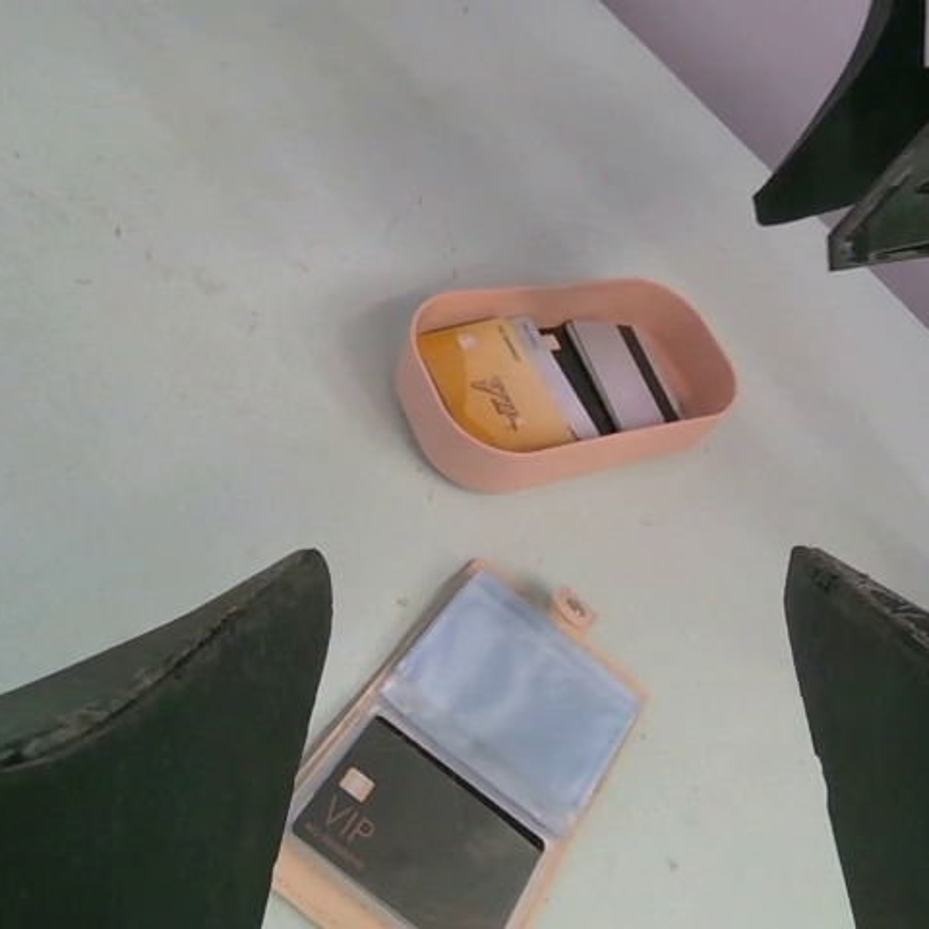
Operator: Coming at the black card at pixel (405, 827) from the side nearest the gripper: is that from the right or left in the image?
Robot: right
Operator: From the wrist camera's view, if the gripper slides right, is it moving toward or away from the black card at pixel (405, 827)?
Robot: away from
